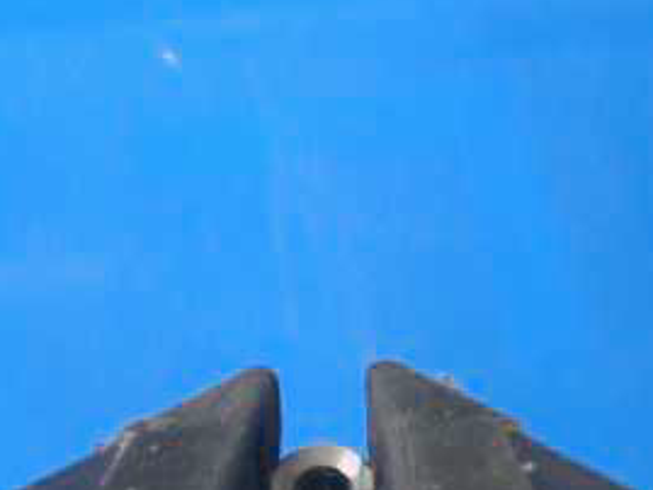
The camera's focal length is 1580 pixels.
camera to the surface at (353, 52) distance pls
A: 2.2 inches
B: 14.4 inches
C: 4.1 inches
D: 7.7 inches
B
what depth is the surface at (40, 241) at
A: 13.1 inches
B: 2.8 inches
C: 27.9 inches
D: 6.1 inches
A
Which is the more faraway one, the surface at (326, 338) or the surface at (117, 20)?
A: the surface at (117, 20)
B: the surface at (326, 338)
A
